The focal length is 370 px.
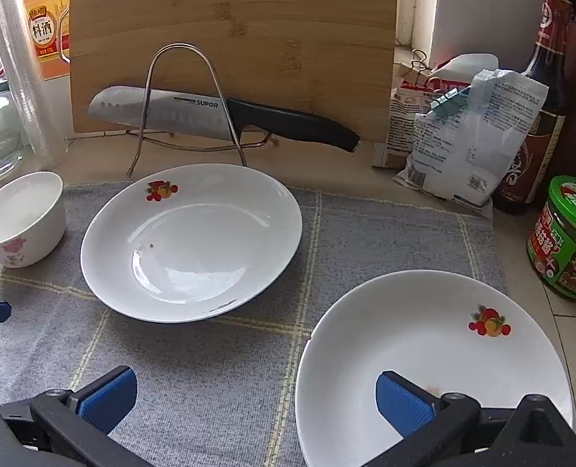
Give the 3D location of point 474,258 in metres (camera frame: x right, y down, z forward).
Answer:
(0.170, 0.018, 0.309)

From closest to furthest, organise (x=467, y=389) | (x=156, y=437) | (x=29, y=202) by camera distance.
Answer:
(x=156, y=437), (x=467, y=389), (x=29, y=202)

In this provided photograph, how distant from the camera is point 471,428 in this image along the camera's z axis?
0.074 m

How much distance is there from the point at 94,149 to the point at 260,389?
41.4cm

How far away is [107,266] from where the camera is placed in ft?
0.902

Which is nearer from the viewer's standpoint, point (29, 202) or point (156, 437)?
point (156, 437)

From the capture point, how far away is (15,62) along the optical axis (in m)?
0.335

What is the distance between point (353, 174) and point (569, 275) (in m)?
0.247

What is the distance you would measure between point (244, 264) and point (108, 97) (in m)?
0.247

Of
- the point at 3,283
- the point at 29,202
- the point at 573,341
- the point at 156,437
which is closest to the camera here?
the point at 156,437

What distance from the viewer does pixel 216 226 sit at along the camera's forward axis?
0.326 m

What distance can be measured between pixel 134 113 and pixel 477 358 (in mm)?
393

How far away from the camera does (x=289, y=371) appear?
0.232 m

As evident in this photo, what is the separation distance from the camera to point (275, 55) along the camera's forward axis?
334 millimetres

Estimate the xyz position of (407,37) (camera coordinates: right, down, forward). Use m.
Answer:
(0.170, -0.280, 0.455)

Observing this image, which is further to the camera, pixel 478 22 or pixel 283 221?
pixel 478 22

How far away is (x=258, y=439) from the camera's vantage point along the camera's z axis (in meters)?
0.198

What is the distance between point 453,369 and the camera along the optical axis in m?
0.230

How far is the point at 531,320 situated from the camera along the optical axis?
21.2 centimetres

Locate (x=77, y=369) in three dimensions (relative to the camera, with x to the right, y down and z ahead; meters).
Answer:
(-0.152, 0.095, 0.225)

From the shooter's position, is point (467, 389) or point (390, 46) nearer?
point (467, 389)

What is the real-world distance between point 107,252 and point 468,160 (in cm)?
34.1

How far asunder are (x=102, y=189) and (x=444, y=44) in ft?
1.386
